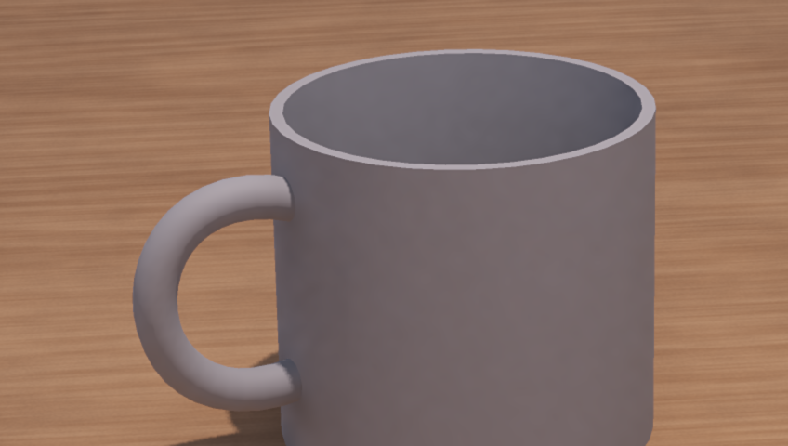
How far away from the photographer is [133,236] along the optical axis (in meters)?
0.83

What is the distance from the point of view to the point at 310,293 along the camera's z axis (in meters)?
0.67

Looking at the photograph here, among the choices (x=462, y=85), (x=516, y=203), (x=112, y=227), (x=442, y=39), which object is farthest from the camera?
(x=442, y=39)

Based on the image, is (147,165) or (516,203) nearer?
(516,203)

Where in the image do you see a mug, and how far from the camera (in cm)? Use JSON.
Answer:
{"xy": [439, 256], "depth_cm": 64.6}

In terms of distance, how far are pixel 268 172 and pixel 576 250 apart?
0.780 feet

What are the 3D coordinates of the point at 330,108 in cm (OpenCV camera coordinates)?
(-1.5, -2.7, 70.7)

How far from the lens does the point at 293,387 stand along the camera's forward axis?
0.68m

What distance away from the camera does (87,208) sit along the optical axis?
851 mm

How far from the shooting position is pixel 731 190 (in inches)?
33.55

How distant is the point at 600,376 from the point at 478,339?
33mm

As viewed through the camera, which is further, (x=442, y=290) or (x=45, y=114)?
(x=45, y=114)

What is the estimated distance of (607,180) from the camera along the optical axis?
653 mm

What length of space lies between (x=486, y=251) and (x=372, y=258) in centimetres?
2.5

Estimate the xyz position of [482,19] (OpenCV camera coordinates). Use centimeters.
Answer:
(3.0, -6.9, 101.8)

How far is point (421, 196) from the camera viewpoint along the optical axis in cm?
64.2

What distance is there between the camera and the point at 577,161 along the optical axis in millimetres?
645

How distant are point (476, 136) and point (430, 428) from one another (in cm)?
9.3
